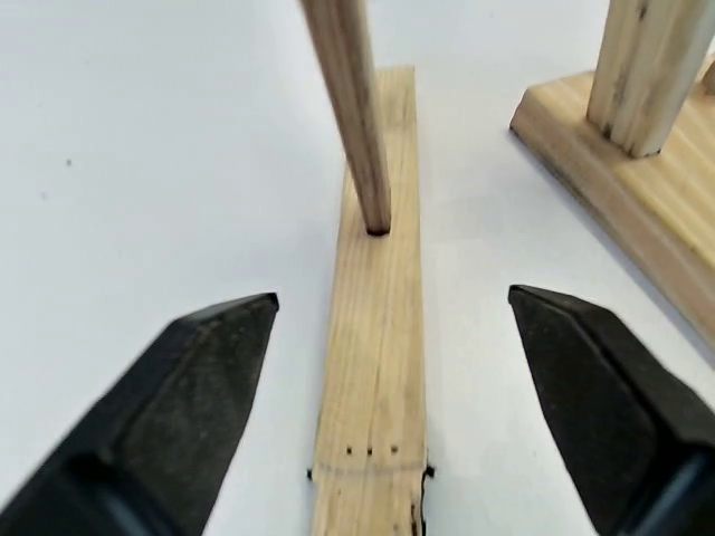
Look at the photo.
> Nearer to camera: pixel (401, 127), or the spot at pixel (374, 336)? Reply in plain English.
Between the spot at pixel (374, 336) and pixel (401, 127), the nearer to the camera turns out to be the spot at pixel (374, 336).
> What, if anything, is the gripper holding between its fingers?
The gripper isn't holding anything, as its fingers are open with a gap on both sides of the wood between them.
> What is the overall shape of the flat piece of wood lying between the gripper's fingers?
A long, narrow rectangle
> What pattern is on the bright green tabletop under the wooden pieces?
The surface under the wooden pieces is not bright green but white or pale grey, and it is plain apart from a few small specks.
